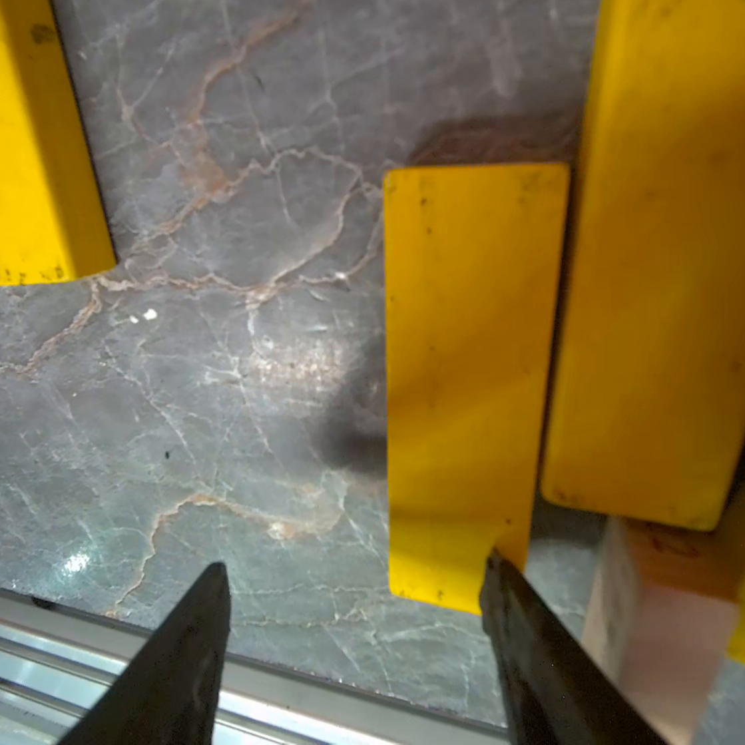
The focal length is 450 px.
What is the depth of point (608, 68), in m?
0.063
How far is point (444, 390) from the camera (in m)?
0.083
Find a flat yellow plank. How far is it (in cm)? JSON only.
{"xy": [469, 375], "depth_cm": 8.1}
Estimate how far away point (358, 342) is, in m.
0.104
